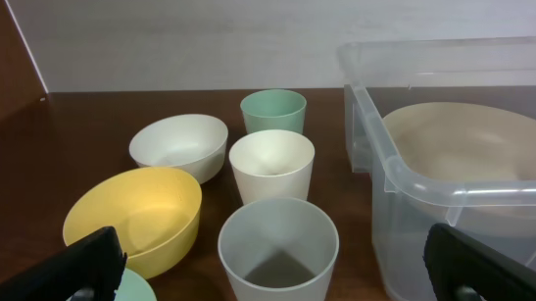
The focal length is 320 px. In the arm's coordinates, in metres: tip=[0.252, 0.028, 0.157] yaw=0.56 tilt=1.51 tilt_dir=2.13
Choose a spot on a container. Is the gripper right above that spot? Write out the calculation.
Container: at (460, 71)
Going straight down, the gripper lands: below the picture
Error right in the picture ≈ 0.226 m
Error up in the picture ≈ 0.314 m
Picture right, in the arm's axes = (cos(yaw), sin(yaw)) = (cos(0.56), sin(0.56)) = (0.847, 0.531)
Picture up, in the arm's axes = (-sin(yaw), cos(yaw)) = (-0.531, 0.847)
Move = error right × picture right + error up × picture up = 0.226 × (0.847, 0.531) + 0.314 × (-0.531, 0.847) = (0.025, 0.386) m
New position = tip + move = (0.252, 0.028) + (0.025, 0.386) = (0.277, 0.414) m
Length of the move = √(0.025² + 0.386²) = 0.387 m
Lined up (within 0.02 m)? 0.387 ≥ 0.02, so no
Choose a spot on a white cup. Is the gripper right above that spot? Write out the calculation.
White cup: at (270, 155)
Going straight down, the gripper lands: below the picture
Error right in the picture ≈ -0.011 m
Error up in the picture ≈ 0.209 m
Picture right, in the arm's axes = (cos(yaw), sin(yaw)) = (cos(0.56), sin(0.56)) = (0.847, 0.531)
Picture up, in the arm's axes = (-sin(yaw), cos(yaw)) = (-0.531, 0.847)
Move = error right × picture right + error up × picture up = -0.011 × (0.847, 0.531) + 0.209 × (-0.531, 0.847) = (-0.120, 0.171) m
New position = tip + move = (0.252, 0.028) + (-0.120, 0.171) = (0.132, 0.199) m
Length of the move = √((-0.120)² + 0.171²) = 0.209 m
Lined up (within 0.02 m)? 0.209 ≥ 0.02, so no
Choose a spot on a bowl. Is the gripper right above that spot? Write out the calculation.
Bowl: at (144, 202)
Going straight down, the gripper lands: below the picture
Error right in the picture ≈ -0.150 m
Error up in the picture ≈ 0.193 m
Picture right, in the arm's axes = (cos(yaw), sin(yaw)) = (cos(0.56), sin(0.56)) = (0.847, 0.531)
Picture up, in the arm's axes = (-sin(yaw), cos(yaw)) = (-0.531, 0.847)
Move = error right × picture right + error up × picture up = -0.150 × (0.847, 0.531) + 0.193 × (-0.531, 0.847) = (-0.230, 0.084) m
New position = tip + move = (0.252, 0.028) + (-0.230, 0.084) = (0.022, 0.112) m
Length of the move = √((-0.230)² + 0.084²) = 0.245 m
Lined up (within 0.02 m)? 0.245 ≥ 0.02, so no
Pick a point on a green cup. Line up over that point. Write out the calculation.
Green cup: at (274, 106)
Going straight down, the gripper lands: below the picture
Error right in the picture ≈ -0.008 m
Error up in the picture ≈ 0.306 m
Picture right, in the arm's axes = (cos(yaw), sin(yaw)) = (cos(0.56), sin(0.56)) = (0.847, 0.531)
Picture up, in the arm's axes = (-sin(yaw), cos(yaw)) = (-0.531, 0.847)
Move = error right × picture right + error up × picture up = -0.008 × (0.847, 0.531) + 0.306 × (-0.531, 0.847) = (-0.169, 0.255) m
New position = tip + move = (0.252, 0.028) + (-0.169, 0.255) = (0.083, 0.283) m
Length of the move = √((-0.169)² + 0.255²) = 0.306 m
Lined up before the move (within 0.02 m)? 0.306 ≥ 0.02, so no
